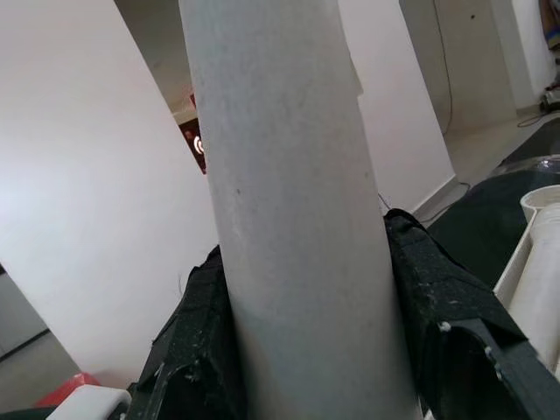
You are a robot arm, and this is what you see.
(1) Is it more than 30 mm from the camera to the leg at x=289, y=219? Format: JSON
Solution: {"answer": true}
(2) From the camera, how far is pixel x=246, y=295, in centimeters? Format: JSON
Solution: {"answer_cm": 6.7}
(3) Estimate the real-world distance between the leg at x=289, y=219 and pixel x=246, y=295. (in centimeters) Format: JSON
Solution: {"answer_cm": 1.7}
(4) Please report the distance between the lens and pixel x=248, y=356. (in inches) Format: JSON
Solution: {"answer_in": 2.8}
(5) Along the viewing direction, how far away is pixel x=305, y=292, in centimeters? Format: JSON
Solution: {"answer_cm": 6.4}
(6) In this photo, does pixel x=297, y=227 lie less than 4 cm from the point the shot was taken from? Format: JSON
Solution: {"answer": false}
